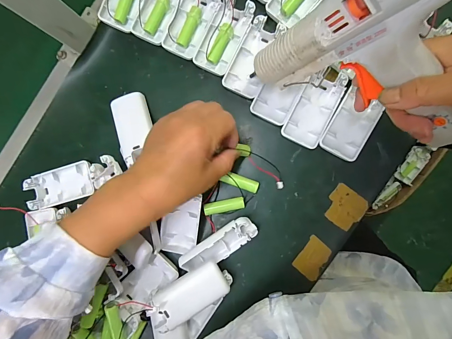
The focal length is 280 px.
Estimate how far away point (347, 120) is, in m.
0.324
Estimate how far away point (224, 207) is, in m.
0.340
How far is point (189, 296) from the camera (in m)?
0.319
